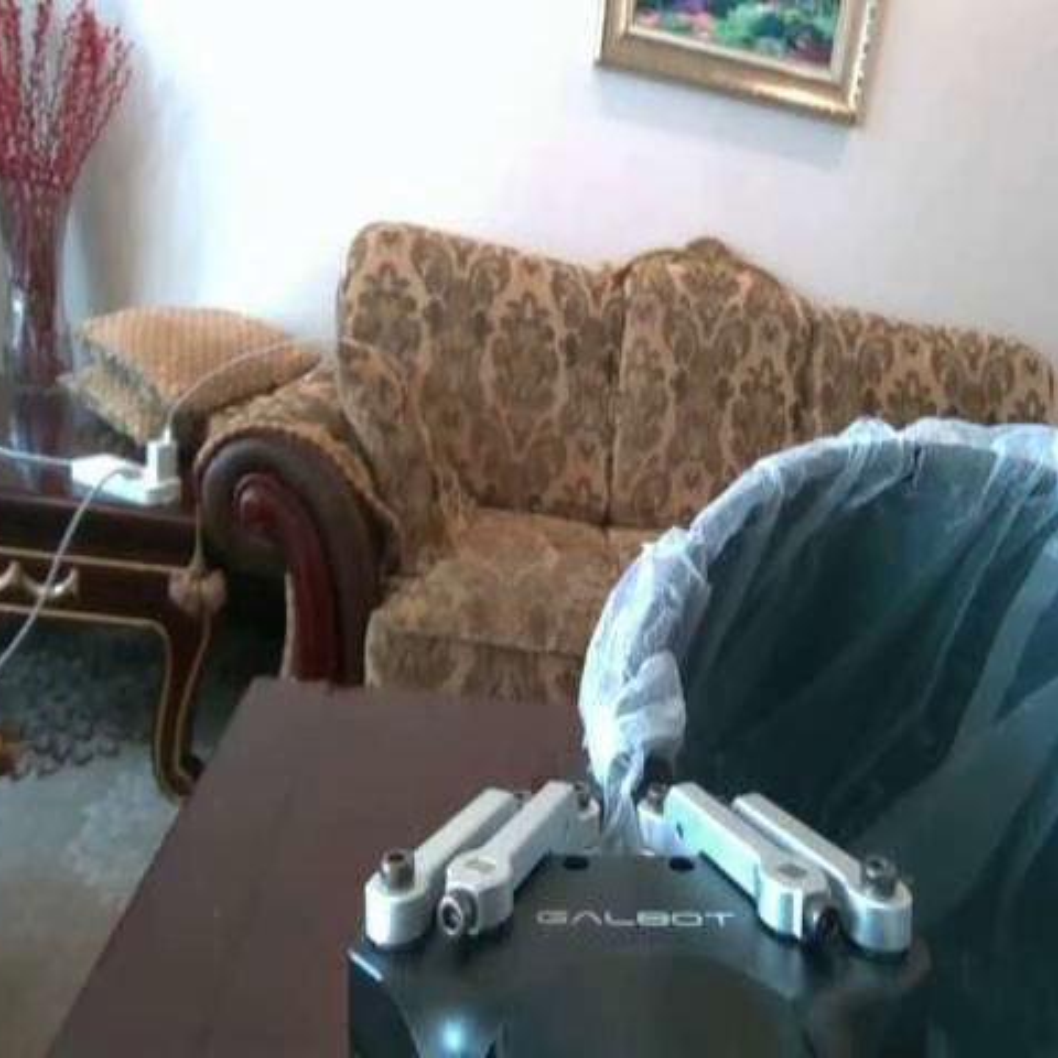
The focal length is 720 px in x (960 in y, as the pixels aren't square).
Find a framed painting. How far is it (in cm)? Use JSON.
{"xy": [790, 54], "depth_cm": 215.9}
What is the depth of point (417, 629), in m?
1.363
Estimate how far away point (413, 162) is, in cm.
209.6
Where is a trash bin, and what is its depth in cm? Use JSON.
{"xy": [959, 640], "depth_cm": 24.9}
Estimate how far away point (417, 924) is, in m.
0.124
